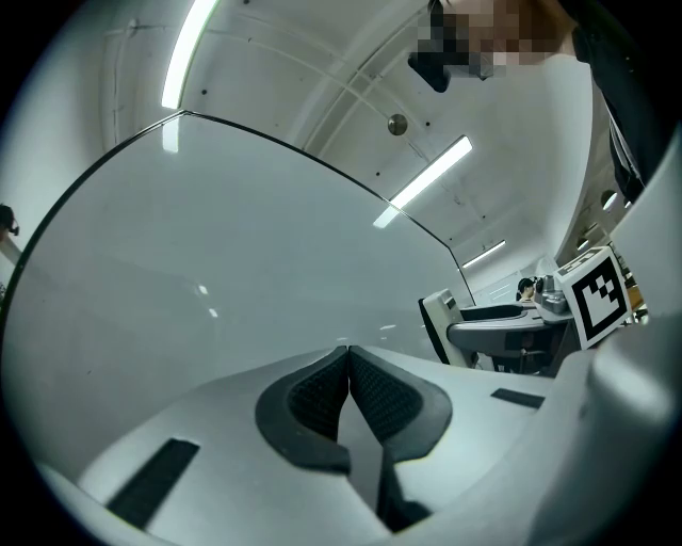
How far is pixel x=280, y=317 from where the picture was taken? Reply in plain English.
The depth at pixel x=280, y=317 is 162mm.
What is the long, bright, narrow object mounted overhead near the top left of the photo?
A ceiling light
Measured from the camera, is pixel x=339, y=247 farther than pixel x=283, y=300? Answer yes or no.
Yes
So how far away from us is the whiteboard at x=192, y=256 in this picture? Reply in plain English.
The estimated depth of the whiteboard at x=192, y=256 from the camera is 130mm.
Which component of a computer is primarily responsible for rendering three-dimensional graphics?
The graphics processing unit (GPU)
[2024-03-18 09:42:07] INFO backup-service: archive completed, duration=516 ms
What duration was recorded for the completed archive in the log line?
516 ms
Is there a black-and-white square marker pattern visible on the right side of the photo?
Yes, a black-and-white square marker is visible on the right side.
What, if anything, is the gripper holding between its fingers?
Nothing
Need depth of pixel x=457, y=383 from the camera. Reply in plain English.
In camera coordinates, pixel x=457, y=383 has a depth of 53mm.
